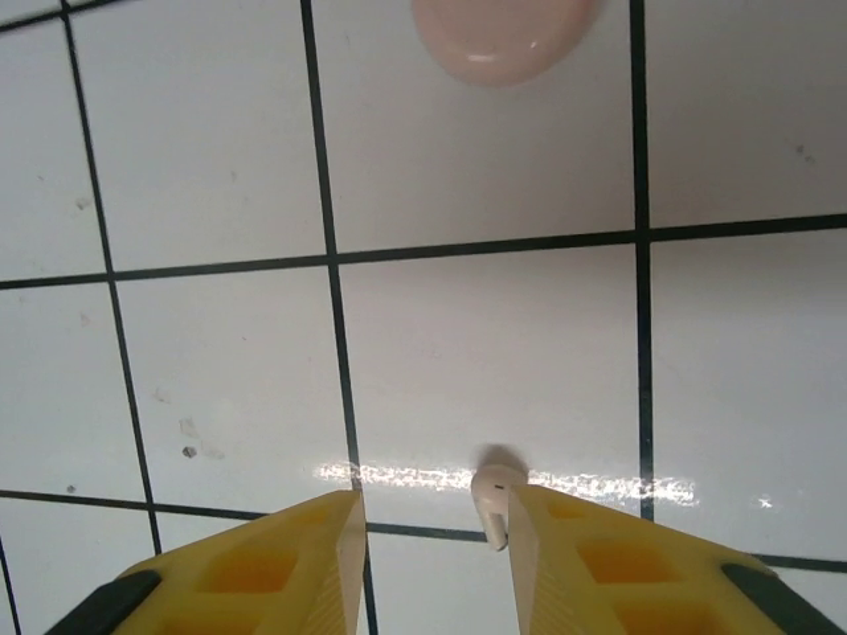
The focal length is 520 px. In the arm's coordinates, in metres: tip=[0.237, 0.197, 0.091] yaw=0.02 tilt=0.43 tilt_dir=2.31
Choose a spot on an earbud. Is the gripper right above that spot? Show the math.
Earbud: pixel (492, 482)
Going straight down, the gripper lands at: (506, 392)
Offset right in the picture ≈ -0.004 m
Offset up in the picture ≈ -0.028 m
Picture right, in the arm's axes = (cos(yaw), sin(yaw)) = (cos(0.02), sin(0.02)) = (1.000, 0.020)
Picture up, in the arm's axes = (-sin(yaw), cos(yaw)) = (-0.020, 1.000)
Move = offset right × picture right + offset up × picture up = -0.004 × (1.000, 0.020) + (-0.028) × (-0.020, 1.000) = (-0.003, -0.028) m
Target = tip + move = (0.237, 0.197) + (-0.003, -0.028) = (0.234, 0.169) m
Distance to move = √((-0.003)² + (-0.028)²) = 0.028 m
Lined up (within 0.02 m)? 0.028 ≥ 0.02, so no
